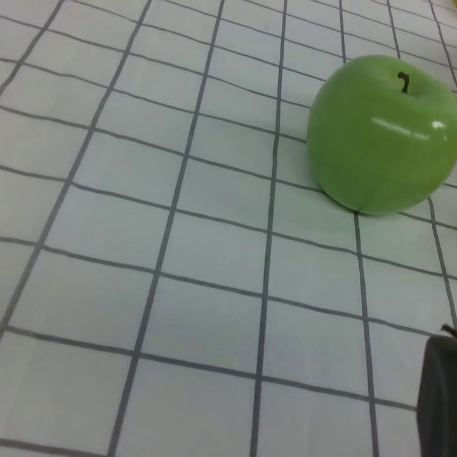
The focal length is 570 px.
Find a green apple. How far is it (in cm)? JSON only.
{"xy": [384, 122], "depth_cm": 26.3}
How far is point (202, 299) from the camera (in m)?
0.240
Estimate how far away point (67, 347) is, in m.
0.208
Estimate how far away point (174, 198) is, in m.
0.274
